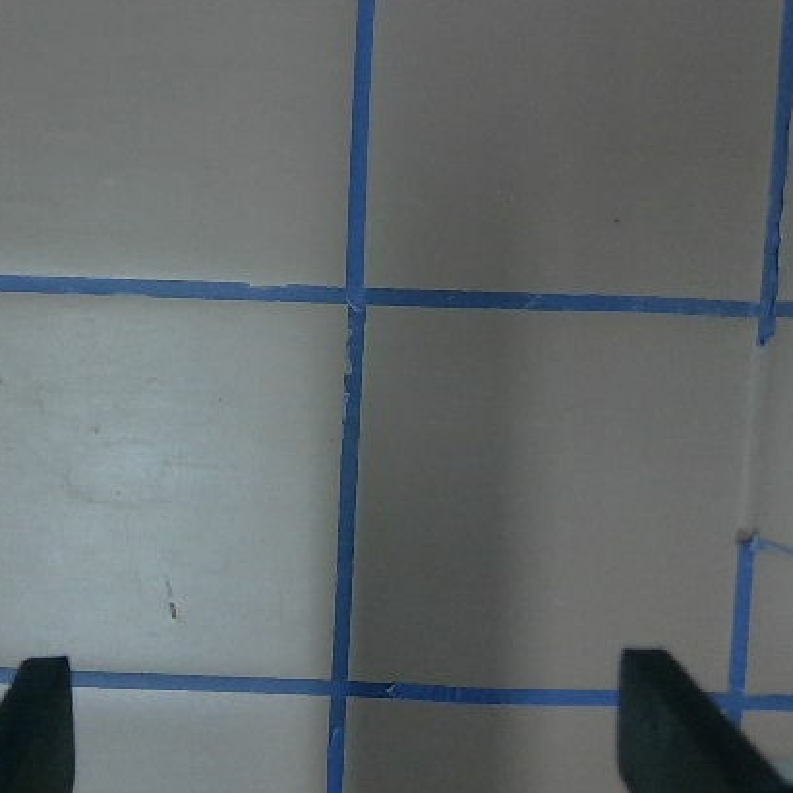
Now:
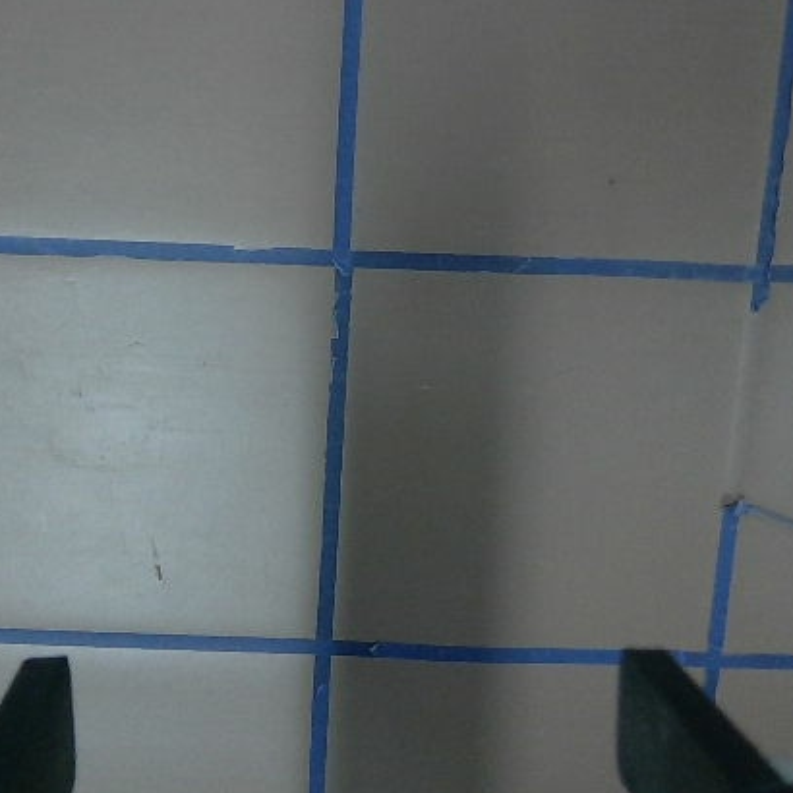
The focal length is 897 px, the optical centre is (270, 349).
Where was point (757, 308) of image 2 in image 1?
[763, 343]
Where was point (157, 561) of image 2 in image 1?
[171, 599]
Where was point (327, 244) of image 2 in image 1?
[340, 282]
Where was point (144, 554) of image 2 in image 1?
[158, 591]
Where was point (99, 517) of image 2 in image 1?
[114, 554]
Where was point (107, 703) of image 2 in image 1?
[120, 746]
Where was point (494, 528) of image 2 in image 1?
[509, 565]
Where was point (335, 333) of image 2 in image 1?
[349, 369]
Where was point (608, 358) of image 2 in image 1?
[618, 393]
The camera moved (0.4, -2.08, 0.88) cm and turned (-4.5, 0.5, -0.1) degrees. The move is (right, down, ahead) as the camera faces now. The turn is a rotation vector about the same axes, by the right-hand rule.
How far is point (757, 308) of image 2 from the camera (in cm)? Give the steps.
Same point in image 1: (763, 343)
Lens distortion: small
Without the rotation = (763, 343) rotated by (4.5, -0.5, 0.1) degrees = (755, 273)
Disparity in y = 273 - 308 = -35 px
Pixels from centre = 273 - 349 = -76 px
Depth = (focal length · move down - pixels from centre · move ahead) / disparity = (897 · (-2.08) - (-76) · 0.88) / (-35) = (-1865.76 - (-66.88)) / (-35) = -1798.88 / (-35) = 51.4 cm
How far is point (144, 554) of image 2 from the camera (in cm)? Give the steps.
Same point in image 1: (158, 591)
Lens distortion: small
Without the rotation = (158, 591) rotated by (4.5, -0.5, 0.1) degrees = (152, 517)
Disparity in y = 517 - 554 = -37 px
Pixels from centre = 517 - 349 = 168 px
Depth = (focal length · move down - pixels from centre · move ahead) / disparity = (897 · (-2.08) - 168 · 0.88) / (-37) = (-1865.76 - 147.84) / (-37) = -2013.6 / (-37) = 54.4 cm
